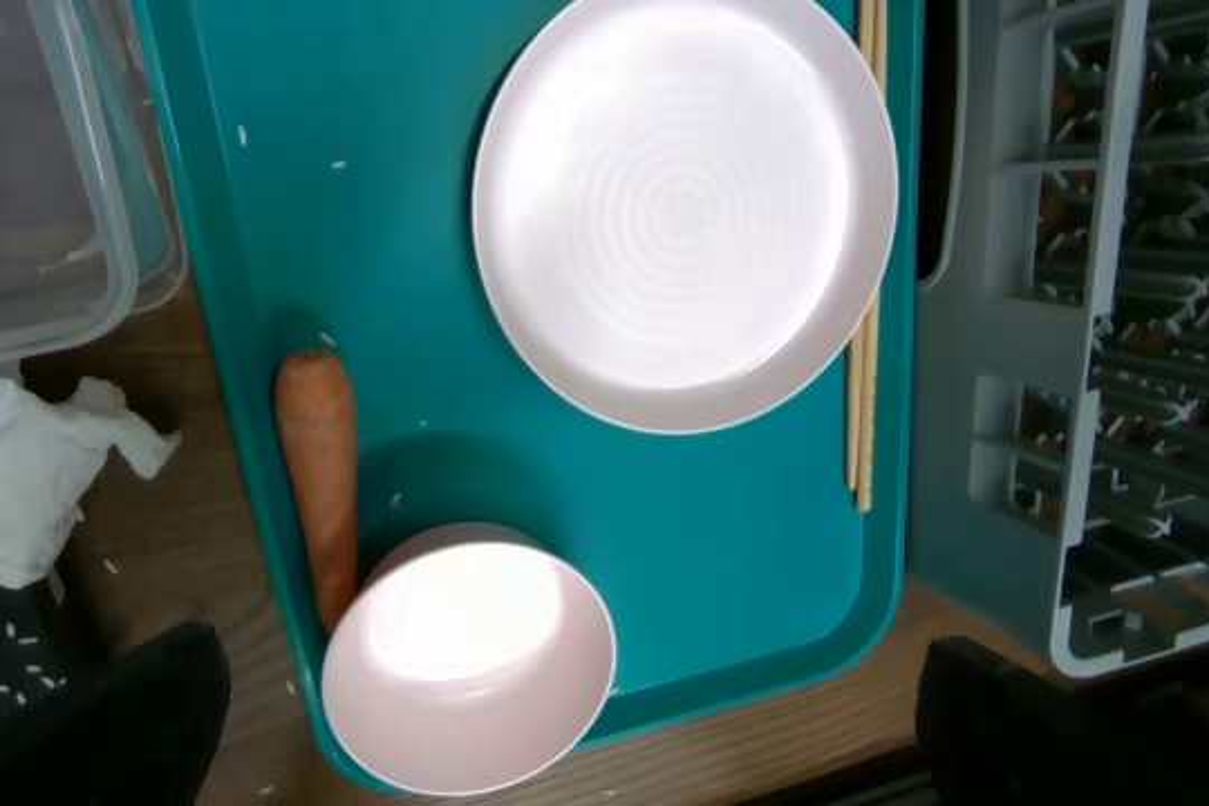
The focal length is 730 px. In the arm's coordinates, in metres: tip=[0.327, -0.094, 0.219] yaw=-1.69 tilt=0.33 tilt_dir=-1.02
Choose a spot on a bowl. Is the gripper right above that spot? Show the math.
Bowl: at (471, 659)
Where the gripper would land: (433, 352)
Error right in the picture ≈ 0.011 m
Error up in the picture ≈ -0.143 m
Picture right, in the arm's axes = (cos(yaw), sin(yaw)) = (cos(-1.69), sin(-1.69)) = (-0.119, -0.993)
Picture up, in the arm's axes = (-sin(yaw), cos(yaw)) = (0.993, -0.119)
Move = error right * picture right + error up * picture up = 0.011 * (-0.119, -0.993) + (-0.143) * (0.993, -0.119) = (-0.143, 0.006) m
Target = tip + move = (0.327, -0.094) + (-0.143, 0.006) = (0.184, -0.088) m
Distance to move = sqrt((-0.143)^2 + 0.006^2) = 0.143 m
Lined up (within 0.02 m)? 0.143 >= 0.02, so no
